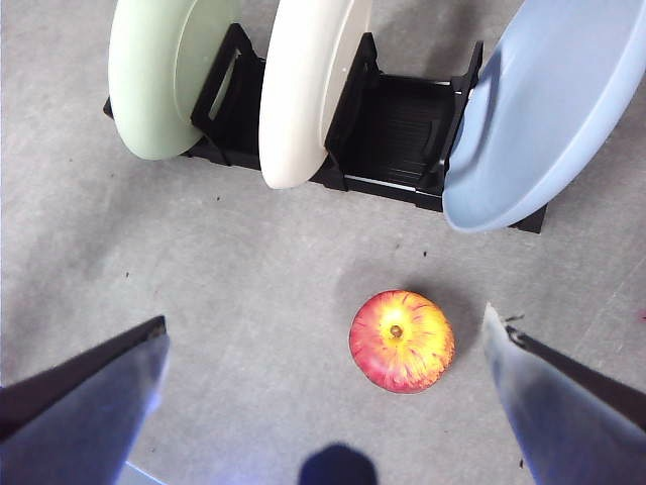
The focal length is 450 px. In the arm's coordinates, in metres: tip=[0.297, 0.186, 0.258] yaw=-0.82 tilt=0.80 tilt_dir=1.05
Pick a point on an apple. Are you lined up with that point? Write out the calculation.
Apple: pixel (402, 341)
Going straight down, the gripper lands at: (420, 390)
Error right in the picture ≈ -0.004 m
Error up in the picture ≈ 0.027 m
Picture right, in the arm's axes = (cos(yaw), sin(yaw)) = (cos(-0.82), sin(-0.82)) = (0.682, -0.731)
Picture up, in the arm's axes = (-sin(yaw), cos(yaw)) = (0.731, 0.682)
Move = error right · picture right + error up · picture up = -0.004 · (0.682, -0.731) + 0.027 · (0.731, 0.682) = (0.017, 0.021) m
Goal = tip + move = (0.297, 0.186) + (0.017, 0.021) = (0.314, 0.207) m
Distance to move = √(0.017² + 0.021²) = 0.027 m
Lined up (within 0.02 m)? 0.027 ≥ 0.02, so no
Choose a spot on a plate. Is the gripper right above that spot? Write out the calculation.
Plate: pixel (165, 40)
Going straight down, the gripper lands at: (420, 390)
Error right in the picture ≈ -0.152 m
Error up in the picture ≈ 0.235 m
Picture right, in the arm's axes = (cos(yaw), sin(yaw)) = (cos(-0.82), sin(-0.82)) = (0.682, -0.731)
Picture up, in the arm's axes = (-sin(yaw), cos(yaw)) = (0.731, 0.682)
Move = error right · picture right + error up · picture up = -0.152 · (0.682, -0.731) + 0.235 · (0.731, 0.682) = (0.068, 0.271) m
Goal = tip + move = (0.297, 0.186) + (0.068, 0.271) = (0.365, 0.457) m
Distance to move = √(0.068² + 0.271²) = 0.279 m
Lined up (within 0.02 m)? 0.279 ≥ 0.02, so no
